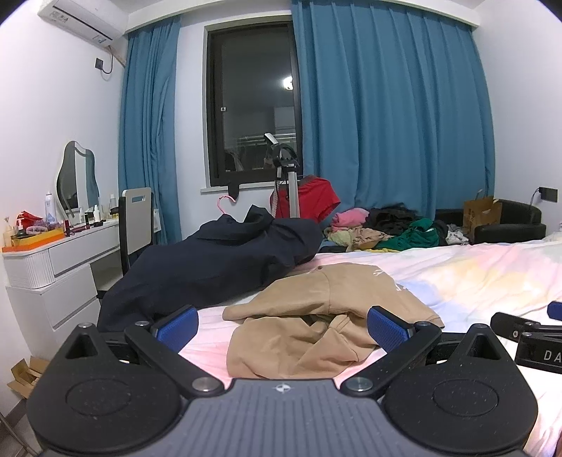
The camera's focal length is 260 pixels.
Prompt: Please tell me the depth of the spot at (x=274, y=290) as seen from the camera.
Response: 47 cm

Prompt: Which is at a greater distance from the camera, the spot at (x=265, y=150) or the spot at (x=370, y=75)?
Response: The spot at (x=265, y=150)

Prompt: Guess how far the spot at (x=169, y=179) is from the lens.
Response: 195 cm

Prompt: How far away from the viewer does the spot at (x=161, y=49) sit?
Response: 165 cm

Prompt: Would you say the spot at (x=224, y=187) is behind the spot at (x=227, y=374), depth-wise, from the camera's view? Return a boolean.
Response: True

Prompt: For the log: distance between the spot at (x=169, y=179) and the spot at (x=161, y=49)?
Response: 126 cm

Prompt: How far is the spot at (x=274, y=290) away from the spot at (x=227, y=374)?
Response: 18 cm

